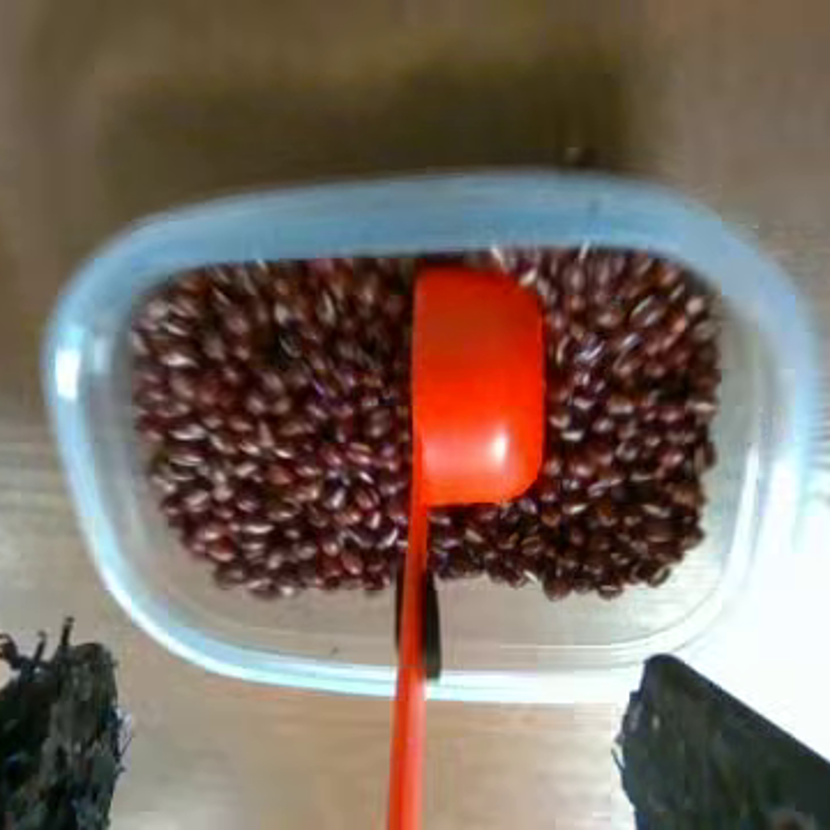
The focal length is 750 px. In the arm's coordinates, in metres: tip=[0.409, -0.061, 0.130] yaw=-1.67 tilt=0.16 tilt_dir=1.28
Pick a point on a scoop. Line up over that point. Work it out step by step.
Scoop: pixel (476, 416)
Going straight down, the gripper lands at: (439, 435)
Error right in the picture ≈ 0.008 m
Error up in the picture ≈ 0.005 m
Picture right, in the arm's axes = (cos(yaw), sin(yaw)) = (cos(-1.67), sin(-1.67)) = (-0.099, -0.995)
Picture up, in the arm's axes = (-sin(yaw), cos(yaw)) = (0.995, -0.099)
Move = error right · picture right + error up · picture up = 0.008 · (-0.099, -0.995) + 0.005 · (0.995, -0.099) = (0.004, -0.008) m
New position = tip + move = (0.409, -0.061) + (0.004, -0.008) = (0.413, -0.069) m
Length of the move = √(0.004² + (-0.008)²) = 0.009 m
Lined up to begin with (within 0.02 m)? 0.009 < 0.02, so yes
